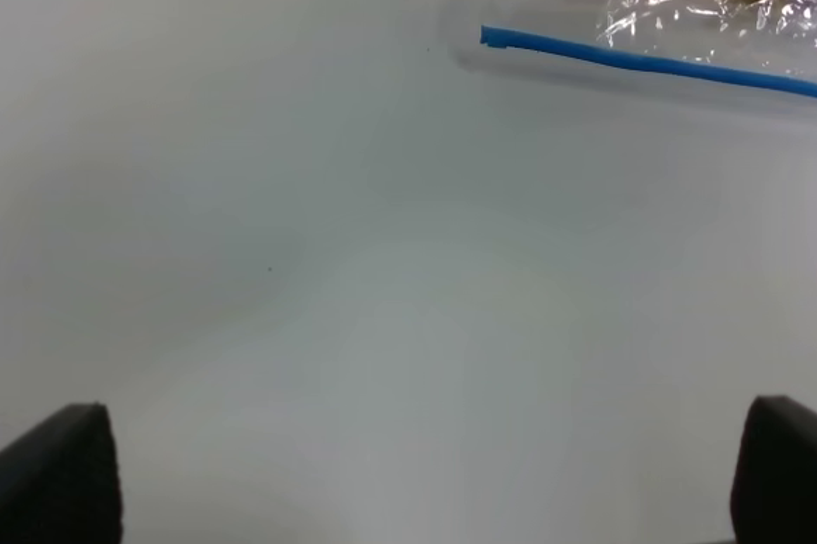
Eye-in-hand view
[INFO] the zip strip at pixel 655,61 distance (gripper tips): 15 in
